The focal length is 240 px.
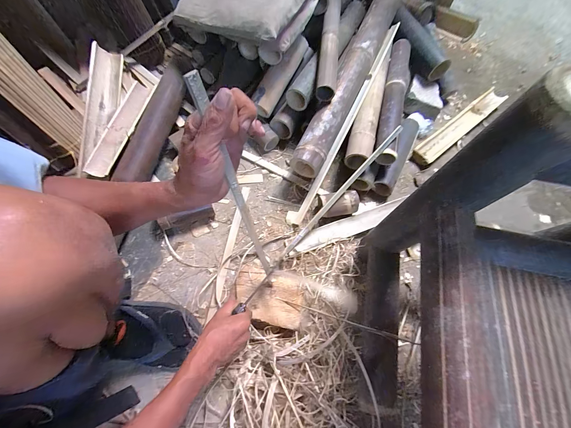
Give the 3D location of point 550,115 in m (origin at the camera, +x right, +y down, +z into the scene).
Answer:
(0.219, -0.081, 0.201)

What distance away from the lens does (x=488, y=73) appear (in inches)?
37.53

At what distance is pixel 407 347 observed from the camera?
1.851 ft

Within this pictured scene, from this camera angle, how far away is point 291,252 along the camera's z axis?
62.6 cm

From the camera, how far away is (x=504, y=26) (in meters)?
1.062

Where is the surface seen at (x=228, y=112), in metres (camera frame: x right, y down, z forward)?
(-0.054, -0.095, 0.227)

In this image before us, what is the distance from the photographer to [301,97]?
0.687m

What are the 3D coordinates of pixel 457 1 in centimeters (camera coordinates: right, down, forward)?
(79.1, -97.6, 111.6)

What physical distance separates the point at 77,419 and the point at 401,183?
0.851m

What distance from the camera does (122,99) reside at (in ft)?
2.214

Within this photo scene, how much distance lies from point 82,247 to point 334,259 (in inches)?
20.64

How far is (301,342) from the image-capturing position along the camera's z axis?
537mm

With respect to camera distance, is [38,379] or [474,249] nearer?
[38,379]

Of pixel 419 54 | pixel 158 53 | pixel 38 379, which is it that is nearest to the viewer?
pixel 38 379

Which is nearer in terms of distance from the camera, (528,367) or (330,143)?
(528,367)

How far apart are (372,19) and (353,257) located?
711 mm

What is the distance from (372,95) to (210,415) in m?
0.880

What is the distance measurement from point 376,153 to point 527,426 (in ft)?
1.707

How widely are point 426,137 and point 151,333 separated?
94.4cm

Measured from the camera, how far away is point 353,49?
70.7 centimetres

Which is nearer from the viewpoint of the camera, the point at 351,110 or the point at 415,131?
the point at 351,110

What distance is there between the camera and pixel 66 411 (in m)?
0.309

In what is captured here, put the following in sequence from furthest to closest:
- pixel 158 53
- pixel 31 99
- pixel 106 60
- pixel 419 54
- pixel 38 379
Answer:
pixel 419 54 → pixel 158 53 → pixel 106 60 → pixel 31 99 → pixel 38 379
